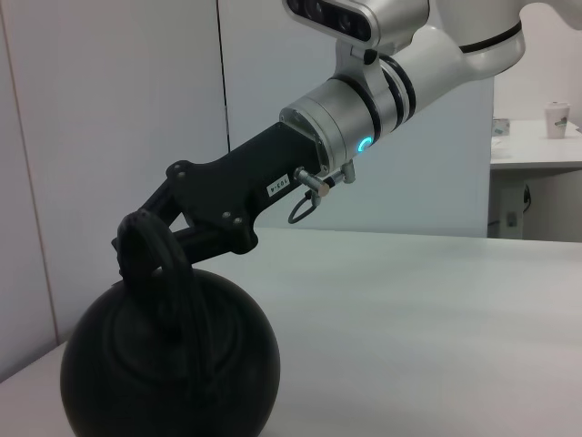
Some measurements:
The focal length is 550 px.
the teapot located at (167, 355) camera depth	0.324 metres
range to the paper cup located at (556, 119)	2.034 metres
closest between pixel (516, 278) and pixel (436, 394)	pixel (436, 394)
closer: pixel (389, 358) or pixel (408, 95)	pixel (408, 95)
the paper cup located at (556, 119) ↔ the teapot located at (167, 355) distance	2.060 metres
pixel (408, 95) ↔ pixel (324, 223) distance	0.512 metres
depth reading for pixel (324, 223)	0.900 metres
